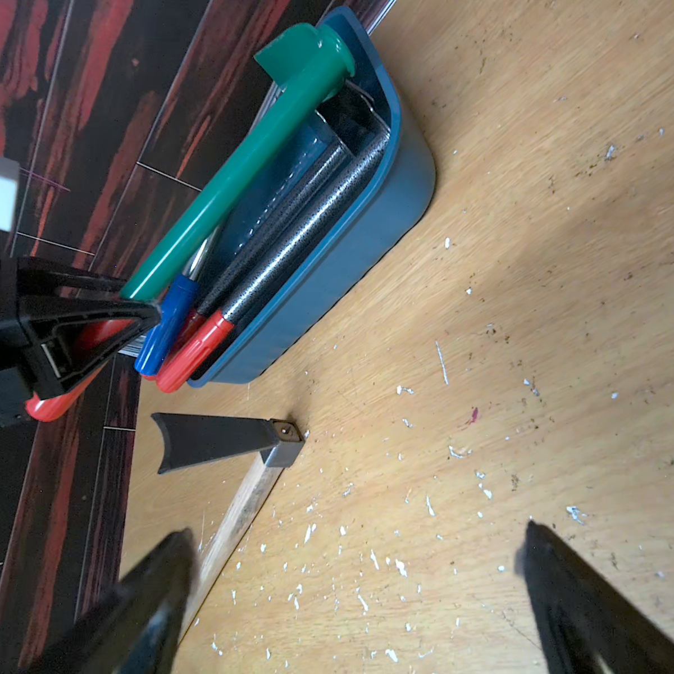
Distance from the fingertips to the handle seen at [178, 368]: 36 cm.
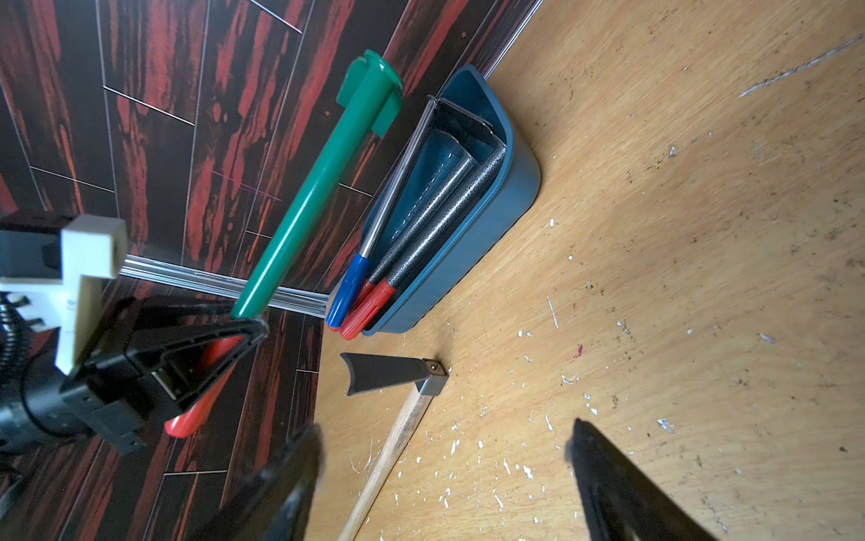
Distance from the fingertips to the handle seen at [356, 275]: 38 cm.
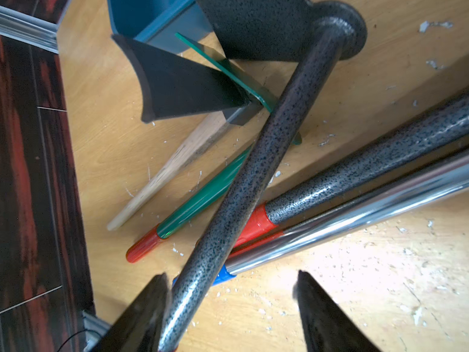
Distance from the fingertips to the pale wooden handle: 16 cm.
